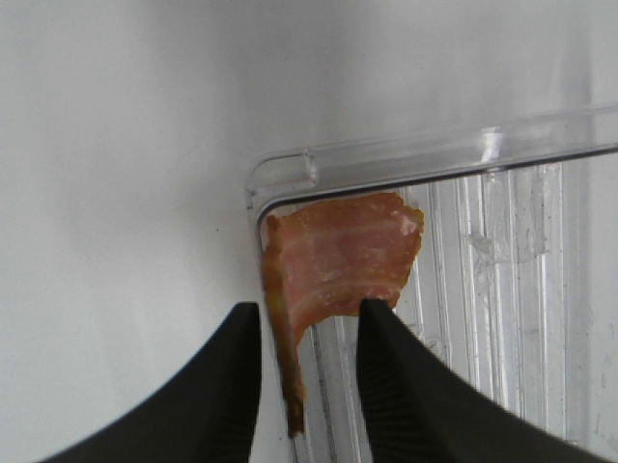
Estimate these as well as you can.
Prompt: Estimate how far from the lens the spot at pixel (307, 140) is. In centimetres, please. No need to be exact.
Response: Around 18 centimetres.

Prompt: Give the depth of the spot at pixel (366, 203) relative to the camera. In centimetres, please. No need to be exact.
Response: 19 centimetres or so.

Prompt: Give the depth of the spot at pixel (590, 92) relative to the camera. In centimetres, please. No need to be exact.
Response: Depth: 19 centimetres.

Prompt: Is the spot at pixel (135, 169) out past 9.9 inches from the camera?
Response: no

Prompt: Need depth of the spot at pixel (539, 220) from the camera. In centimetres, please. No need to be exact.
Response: Close to 20 centimetres.

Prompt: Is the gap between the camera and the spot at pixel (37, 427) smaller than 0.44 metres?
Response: yes

